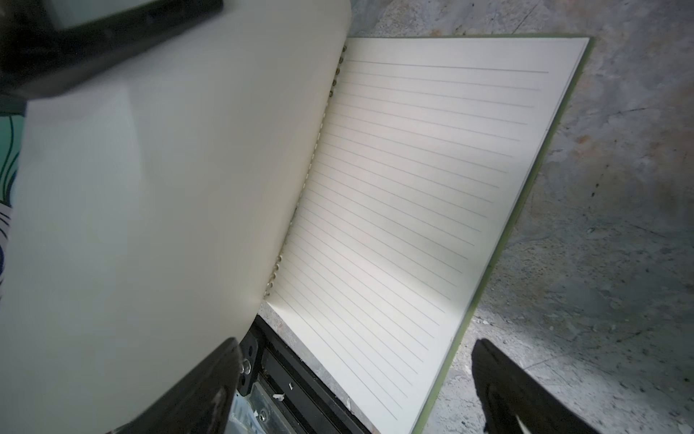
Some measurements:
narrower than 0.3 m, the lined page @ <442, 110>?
yep
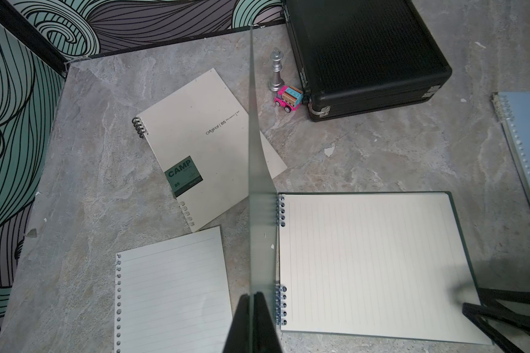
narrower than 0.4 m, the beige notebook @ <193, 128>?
yep
